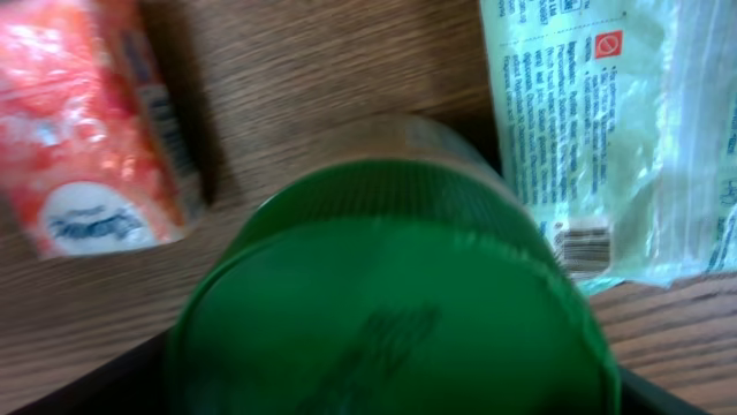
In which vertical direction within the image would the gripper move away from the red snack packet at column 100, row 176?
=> down
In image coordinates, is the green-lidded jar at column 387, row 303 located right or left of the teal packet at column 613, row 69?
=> left
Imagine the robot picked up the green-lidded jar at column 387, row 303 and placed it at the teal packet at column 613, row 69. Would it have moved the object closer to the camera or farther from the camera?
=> farther
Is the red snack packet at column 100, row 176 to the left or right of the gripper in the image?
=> left
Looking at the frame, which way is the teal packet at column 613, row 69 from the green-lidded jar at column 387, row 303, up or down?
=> up
